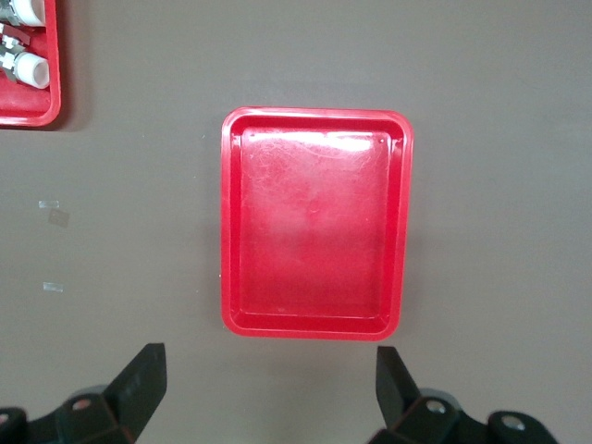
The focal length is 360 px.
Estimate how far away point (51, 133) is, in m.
0.53
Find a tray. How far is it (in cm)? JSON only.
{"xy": [317, 179], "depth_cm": 52.7}
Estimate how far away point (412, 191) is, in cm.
52.9
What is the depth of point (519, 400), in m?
0.57
